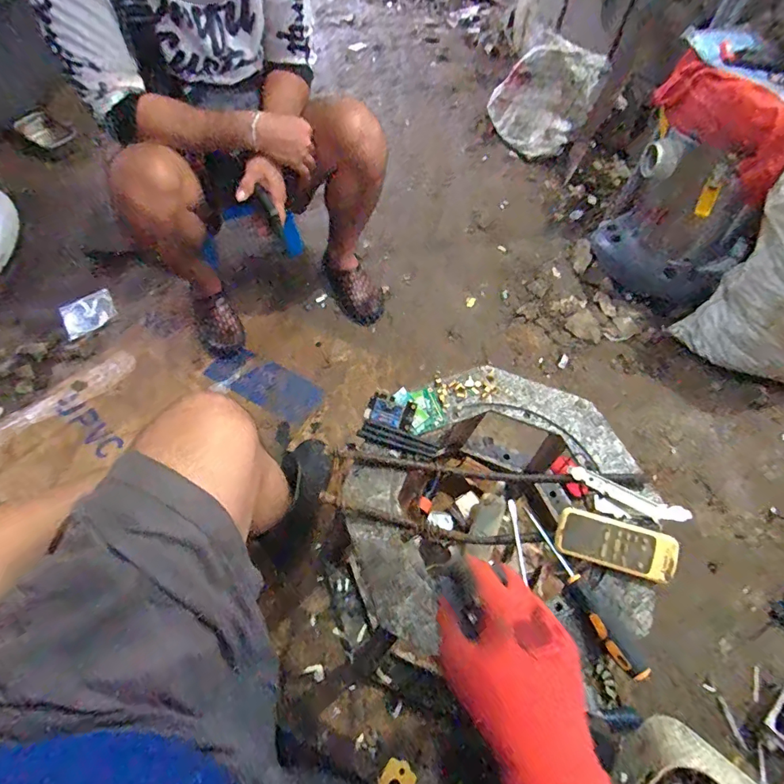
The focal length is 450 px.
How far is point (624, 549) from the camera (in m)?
0.525
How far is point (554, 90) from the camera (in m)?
1.463
